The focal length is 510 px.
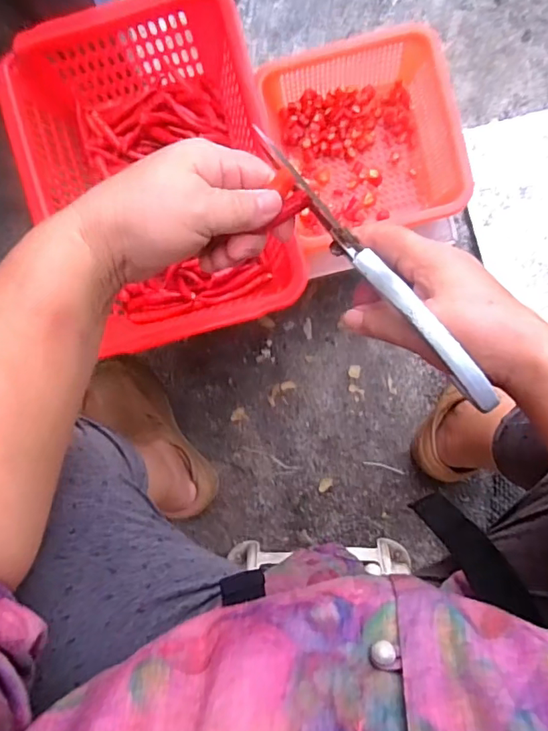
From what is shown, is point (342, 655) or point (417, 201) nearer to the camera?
point (342, 655)

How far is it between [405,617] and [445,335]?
0.446ft

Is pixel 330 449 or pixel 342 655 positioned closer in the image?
pixel 342 655

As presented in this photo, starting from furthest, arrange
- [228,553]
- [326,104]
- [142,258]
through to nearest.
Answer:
1. [228,553]
2. [326,104]
3. [142,258]

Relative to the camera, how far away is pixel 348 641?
0.23 m

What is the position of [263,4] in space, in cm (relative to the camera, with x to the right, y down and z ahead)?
(-1.4, -52.8, 75.6)

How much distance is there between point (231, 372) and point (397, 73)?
425mm

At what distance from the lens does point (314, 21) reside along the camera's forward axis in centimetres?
74.8

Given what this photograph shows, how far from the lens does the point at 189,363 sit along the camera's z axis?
751 millimetres

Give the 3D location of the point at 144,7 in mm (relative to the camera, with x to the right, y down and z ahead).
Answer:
(-113, -312, 454)

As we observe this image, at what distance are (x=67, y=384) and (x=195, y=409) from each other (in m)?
0.49

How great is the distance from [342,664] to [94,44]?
525 mm

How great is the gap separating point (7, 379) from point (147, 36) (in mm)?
383

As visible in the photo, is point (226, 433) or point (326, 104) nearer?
point (326, 104)

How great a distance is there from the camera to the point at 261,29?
756 mm

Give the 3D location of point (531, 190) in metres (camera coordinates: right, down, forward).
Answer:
(0.368, -0.249, 0.720)

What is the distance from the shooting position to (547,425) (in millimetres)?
257

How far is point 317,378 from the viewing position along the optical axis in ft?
2.42

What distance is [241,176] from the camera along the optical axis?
0.949ft

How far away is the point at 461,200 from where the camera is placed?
0.47m

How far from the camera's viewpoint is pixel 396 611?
0.23m

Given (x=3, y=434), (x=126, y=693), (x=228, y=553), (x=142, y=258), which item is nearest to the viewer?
(x=126, y=693)

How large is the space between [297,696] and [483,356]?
0.18m
